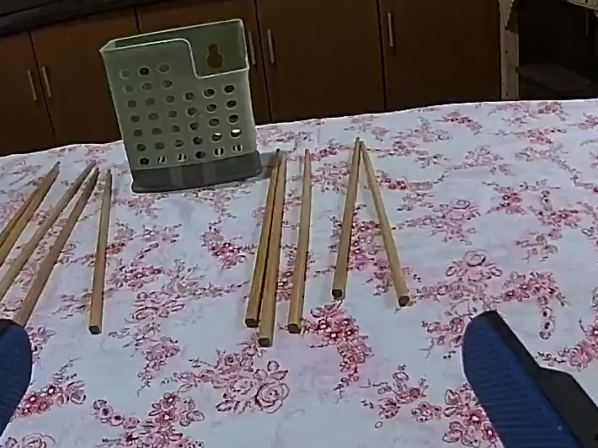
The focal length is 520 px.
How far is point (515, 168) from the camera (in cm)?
43.9
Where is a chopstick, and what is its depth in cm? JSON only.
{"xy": [102, 237], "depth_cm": 42.4}
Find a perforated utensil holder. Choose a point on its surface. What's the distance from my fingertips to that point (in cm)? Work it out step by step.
Where the fingertips would meet: at (253, 315), depth ≈ 12.9 cm
Perforated utensil holder: at (181, 82), depth ≈ 45.5 cm
Forward = object depth - fingertip depth = 45.5 - 12.9 = 32.6 cm
Right of the fingertips ≈ -6.1 cm
Down from the fingertips ≈ -11.6 cm
Straight-line distance = sqrt(forward^2 + right^2 + down^2) = sqrt(32.6^2 + (-6.1)^2 + (-11.6)^2) = 35.1 cm
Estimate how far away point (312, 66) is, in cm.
162.0
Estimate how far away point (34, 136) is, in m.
1.755
